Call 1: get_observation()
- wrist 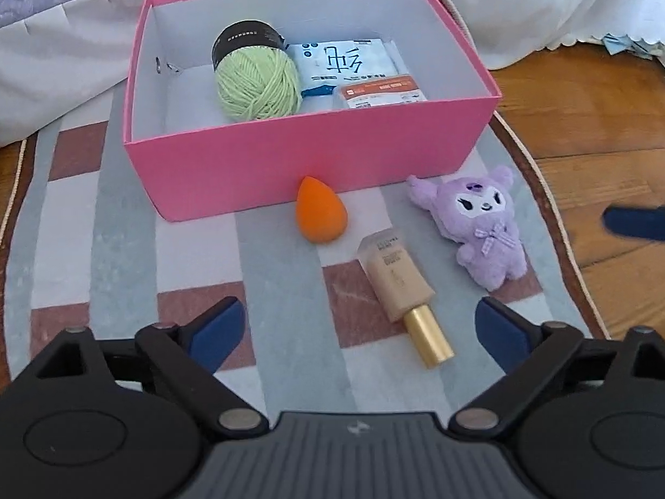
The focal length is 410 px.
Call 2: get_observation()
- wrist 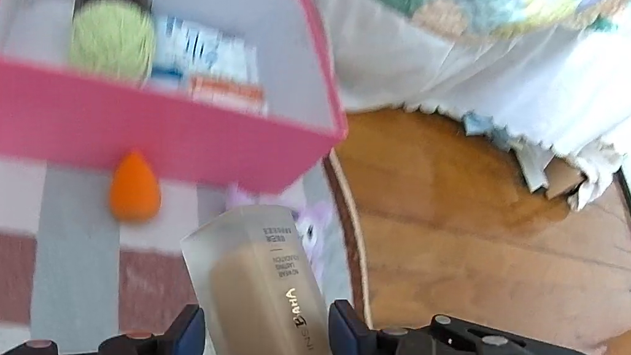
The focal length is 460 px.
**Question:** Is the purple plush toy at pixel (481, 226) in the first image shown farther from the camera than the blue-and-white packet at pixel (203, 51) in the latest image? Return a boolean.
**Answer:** false

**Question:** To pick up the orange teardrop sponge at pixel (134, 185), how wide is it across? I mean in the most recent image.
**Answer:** 3.8 centimetres

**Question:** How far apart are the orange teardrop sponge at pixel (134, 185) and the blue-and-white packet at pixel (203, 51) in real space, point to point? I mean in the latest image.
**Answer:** 19.3 centimetres

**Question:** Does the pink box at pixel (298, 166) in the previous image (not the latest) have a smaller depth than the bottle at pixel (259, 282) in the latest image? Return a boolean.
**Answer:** false

